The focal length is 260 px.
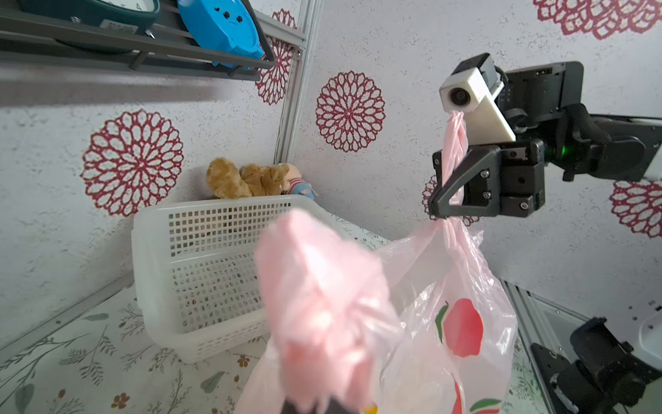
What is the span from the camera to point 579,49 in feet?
1.796

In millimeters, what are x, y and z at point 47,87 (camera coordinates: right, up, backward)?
(-313, 124, -272)

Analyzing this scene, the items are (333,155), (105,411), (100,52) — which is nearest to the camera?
(100,52)

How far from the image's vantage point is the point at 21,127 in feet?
0.866

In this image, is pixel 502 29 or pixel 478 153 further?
pixel 502 29

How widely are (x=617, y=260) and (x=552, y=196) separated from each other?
209 mm

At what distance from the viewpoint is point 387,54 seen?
2.210ft

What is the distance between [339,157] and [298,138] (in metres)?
0.151

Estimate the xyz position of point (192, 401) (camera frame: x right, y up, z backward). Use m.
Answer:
(-0.170, -0.225, -0.312)

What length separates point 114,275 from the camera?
0.428 meters

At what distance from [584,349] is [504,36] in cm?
59.4

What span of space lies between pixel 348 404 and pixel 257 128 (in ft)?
2.175

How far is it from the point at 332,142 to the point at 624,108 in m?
0.662

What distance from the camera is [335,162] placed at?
812 mm

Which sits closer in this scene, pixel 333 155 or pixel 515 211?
pixel 515 211

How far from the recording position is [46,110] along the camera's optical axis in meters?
0.277

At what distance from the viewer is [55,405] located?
275 millimetres

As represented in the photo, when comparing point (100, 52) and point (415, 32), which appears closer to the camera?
point (100, 52)

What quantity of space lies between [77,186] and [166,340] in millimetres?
241

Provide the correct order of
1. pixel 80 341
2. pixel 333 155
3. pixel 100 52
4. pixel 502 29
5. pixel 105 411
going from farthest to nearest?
1. pixel 333 155
2. pixel 502 29
3. pixel 80 341
4. pixel 105 411
5. pixel 100 52

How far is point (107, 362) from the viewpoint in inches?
12.65

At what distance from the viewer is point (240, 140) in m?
0.622

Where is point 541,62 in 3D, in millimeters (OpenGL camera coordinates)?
(463, 297, -574)
